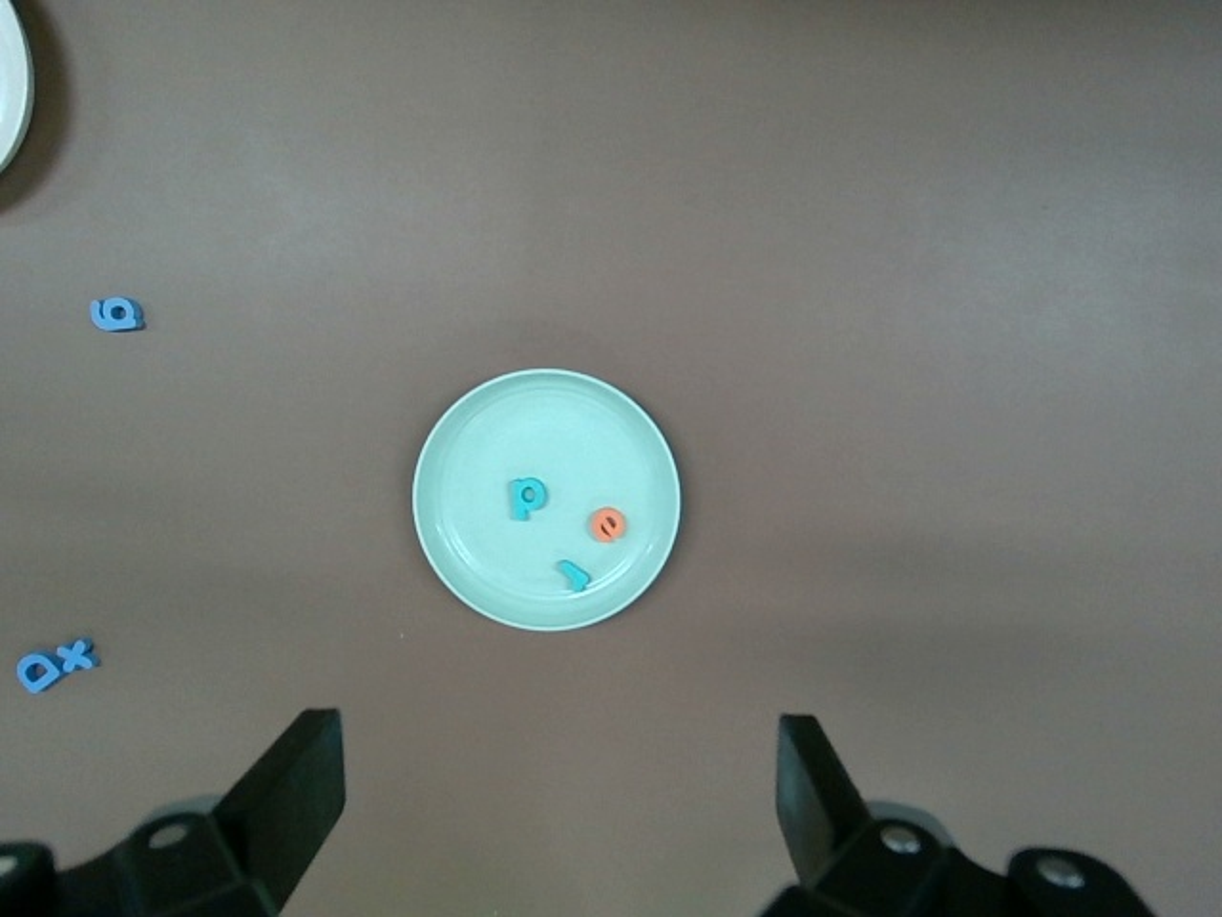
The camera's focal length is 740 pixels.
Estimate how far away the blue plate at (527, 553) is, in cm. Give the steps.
True span ≈ 19.8 cm
Edges: (453, 405), (641, 593)
Span in pixels = √((641 − 453)² + (593 − 405)²) = 266 px
Distance = focal length × true span ÷ span in pixels = 740 × 19.8 ÷ 266 = 55.1 cm
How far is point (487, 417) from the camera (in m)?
0.557
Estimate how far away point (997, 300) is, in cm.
54.7
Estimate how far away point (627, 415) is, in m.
0.548
